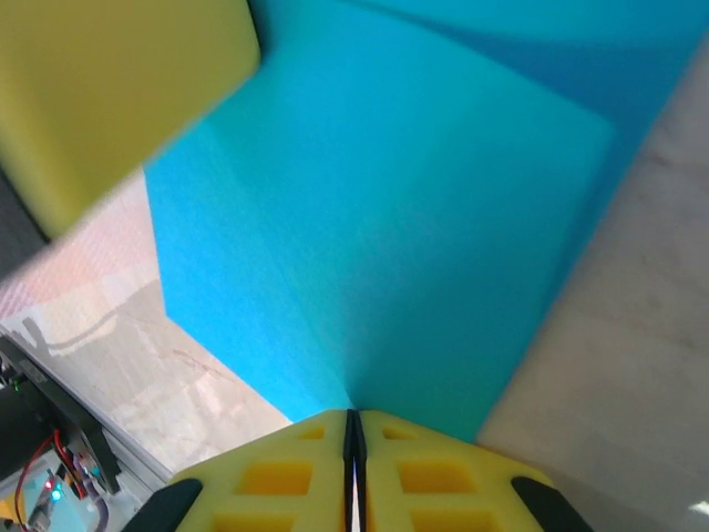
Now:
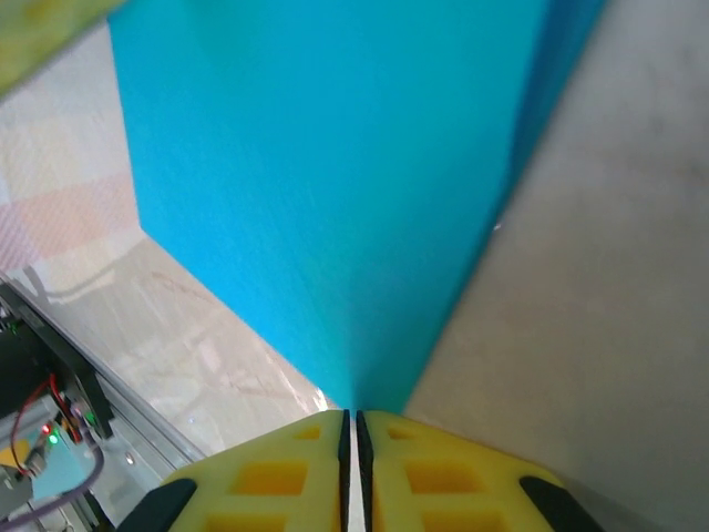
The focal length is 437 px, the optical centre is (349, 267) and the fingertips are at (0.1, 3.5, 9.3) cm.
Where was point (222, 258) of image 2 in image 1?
[240, 329]
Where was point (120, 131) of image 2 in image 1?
[146, 224]
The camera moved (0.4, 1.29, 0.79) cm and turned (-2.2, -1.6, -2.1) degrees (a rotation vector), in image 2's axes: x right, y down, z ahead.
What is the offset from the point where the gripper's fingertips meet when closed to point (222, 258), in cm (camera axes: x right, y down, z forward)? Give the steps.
Match in image 1: (240, 329)
Lens distortion: small
Without the rotation = (240, 329) rotated by (2.2, 1.6, 2.1) degrees = (251, 308)
Disparity in y = 308 - 258 = 50 px
Pixels from centre = 308 - 267 = 41 px
Depth = (focal length * move down - pixels from centre * move ahead) / disparity = (437 * 1.29 - 41 * 0.79) / 50 = (563.73 - 32.39) / 50 = 531.34 / 50 = 10.6 cm
Right of the camera = (x - centre x) * depth / focal length = (222 - 349) * 10.6 / 437 = -3.1 cm
Down from the camera = (y - centre y) * depth / focal length = (258 - 267) * 10.6 / 437 = -0.2 cm
Offset = (right, down, depth) - fingertips = (-3.1, -0.2, 10.6) - (0.1, 3.5, 9.3) = (-3.2, -3.7, 1.3) cm
Between the fingers? no
